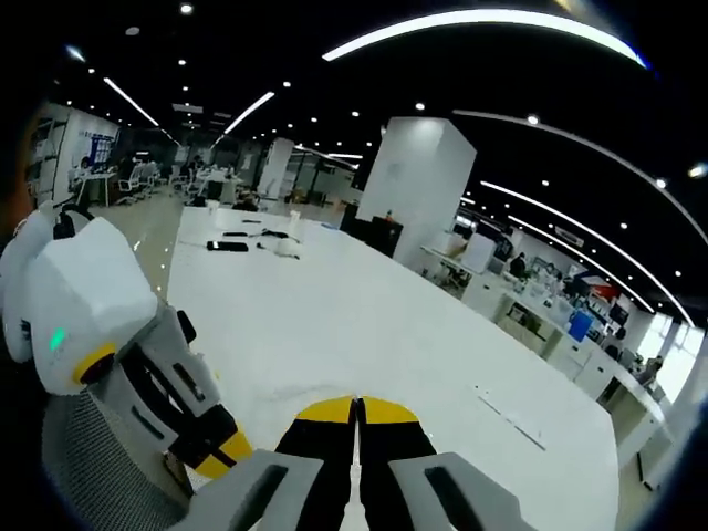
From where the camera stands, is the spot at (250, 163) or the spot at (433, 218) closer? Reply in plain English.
Going with the spot at (433, 218).
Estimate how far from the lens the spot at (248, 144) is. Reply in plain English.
Close to 5.06 m.
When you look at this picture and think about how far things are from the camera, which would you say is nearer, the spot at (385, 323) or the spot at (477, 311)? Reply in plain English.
Closer: the spot at (385, 323)
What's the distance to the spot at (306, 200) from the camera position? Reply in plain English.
Maybe 5.17 m.
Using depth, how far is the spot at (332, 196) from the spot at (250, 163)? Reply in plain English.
Looks like 2.68 m.
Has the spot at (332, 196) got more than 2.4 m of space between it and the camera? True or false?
true
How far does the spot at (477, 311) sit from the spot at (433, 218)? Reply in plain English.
Just about 1.34 m.
